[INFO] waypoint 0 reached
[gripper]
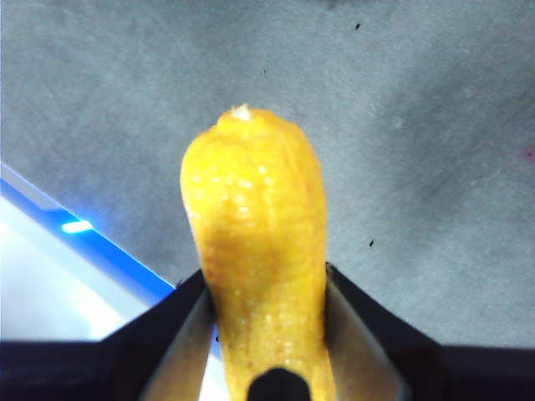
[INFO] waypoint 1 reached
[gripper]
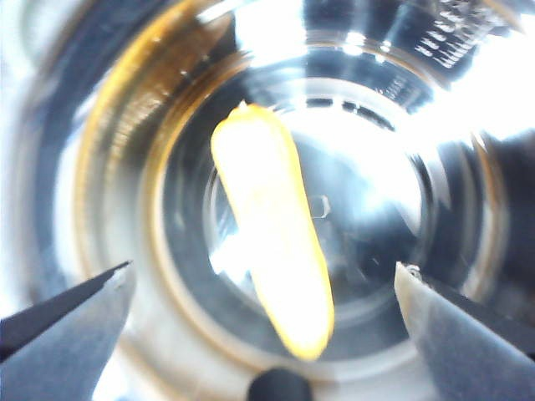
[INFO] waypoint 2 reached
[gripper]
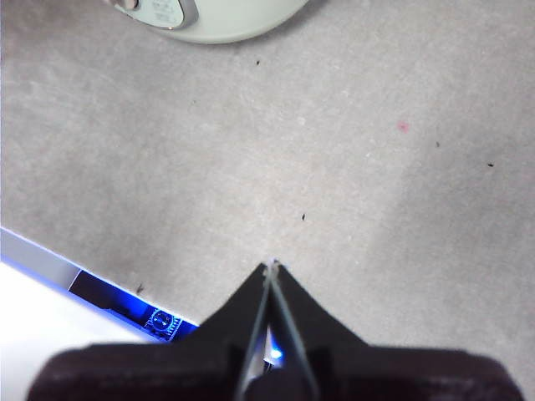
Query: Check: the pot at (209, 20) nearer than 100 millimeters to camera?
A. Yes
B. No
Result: B. No
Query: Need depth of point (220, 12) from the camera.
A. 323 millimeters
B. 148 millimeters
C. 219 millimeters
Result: A. 323 millimeters
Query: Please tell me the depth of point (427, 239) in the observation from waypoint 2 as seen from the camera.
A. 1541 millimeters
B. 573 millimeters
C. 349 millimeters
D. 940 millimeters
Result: C. 349 millimeters
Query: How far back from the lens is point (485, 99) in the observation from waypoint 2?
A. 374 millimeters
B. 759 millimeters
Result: A. 374 millimeters
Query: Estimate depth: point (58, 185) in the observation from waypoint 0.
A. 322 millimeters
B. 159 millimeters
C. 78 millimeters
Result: A. 322 millimeters
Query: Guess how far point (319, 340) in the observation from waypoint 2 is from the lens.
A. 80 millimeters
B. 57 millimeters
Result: A. 80 millimeters
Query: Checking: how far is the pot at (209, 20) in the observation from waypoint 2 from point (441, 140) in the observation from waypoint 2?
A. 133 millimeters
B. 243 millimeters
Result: B. 243 millimeters
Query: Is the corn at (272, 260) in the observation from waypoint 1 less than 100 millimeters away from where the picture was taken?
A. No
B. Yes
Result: A. No
